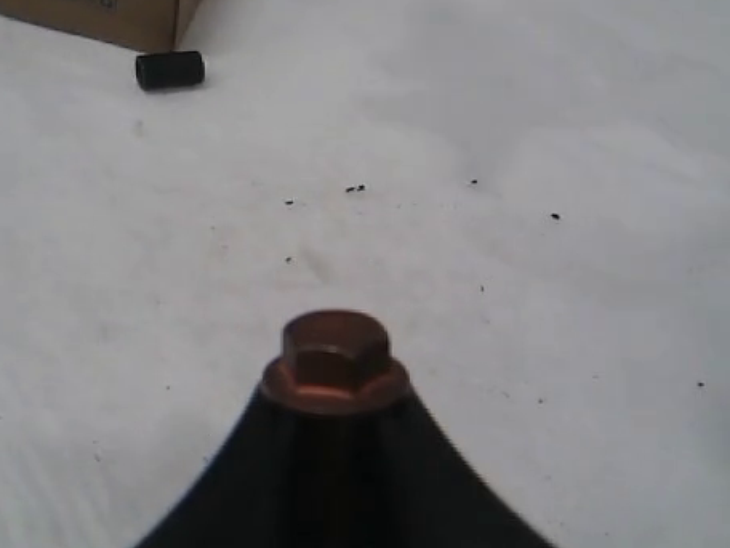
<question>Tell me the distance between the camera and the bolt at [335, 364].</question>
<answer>approximately 99mm</answer>
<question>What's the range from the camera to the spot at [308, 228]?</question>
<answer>approximately 362mm</answer>
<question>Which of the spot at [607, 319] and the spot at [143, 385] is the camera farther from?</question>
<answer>the spot at [607, 319]</answer>
